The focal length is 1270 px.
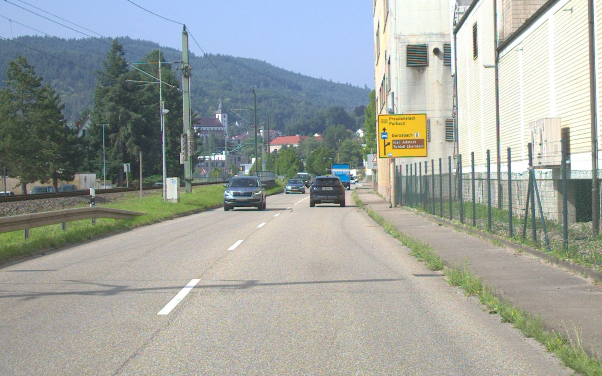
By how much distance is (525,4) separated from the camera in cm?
3550

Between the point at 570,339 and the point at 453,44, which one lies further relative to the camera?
the point at 453,44

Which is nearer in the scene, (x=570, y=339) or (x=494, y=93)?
(x=570, y=339)

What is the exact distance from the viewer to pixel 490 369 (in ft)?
33.2

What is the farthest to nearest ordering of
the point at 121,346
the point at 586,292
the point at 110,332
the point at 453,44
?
the point at 453,44
the point at 586,292
the point at 110,332
the point at 121,346

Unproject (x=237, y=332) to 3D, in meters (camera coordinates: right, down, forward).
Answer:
(-0.63, 1.43, 12.64)

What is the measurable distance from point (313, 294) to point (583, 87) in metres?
10.8

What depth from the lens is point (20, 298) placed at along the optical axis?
16009 millimetres

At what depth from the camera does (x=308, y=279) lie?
18.7m

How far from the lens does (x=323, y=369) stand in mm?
10171

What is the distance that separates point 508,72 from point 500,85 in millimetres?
2920

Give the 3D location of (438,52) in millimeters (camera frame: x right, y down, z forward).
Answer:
(6815, -6711, 62936)

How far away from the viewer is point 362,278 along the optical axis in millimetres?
19085

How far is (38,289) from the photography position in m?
17.4

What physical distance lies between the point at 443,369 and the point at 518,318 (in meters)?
2.98

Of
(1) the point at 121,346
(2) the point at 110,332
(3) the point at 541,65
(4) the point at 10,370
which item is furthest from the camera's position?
(3) the point at 541,65

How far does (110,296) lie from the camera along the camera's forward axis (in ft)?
53.6

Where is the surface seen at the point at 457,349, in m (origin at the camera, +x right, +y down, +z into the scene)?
(1.40, 1.43, 11.31)

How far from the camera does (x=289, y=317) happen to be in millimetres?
13966

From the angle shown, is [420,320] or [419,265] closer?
[420,320]

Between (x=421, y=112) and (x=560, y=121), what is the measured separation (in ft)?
107

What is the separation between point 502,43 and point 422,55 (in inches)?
920

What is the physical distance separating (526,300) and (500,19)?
26287 millimetres
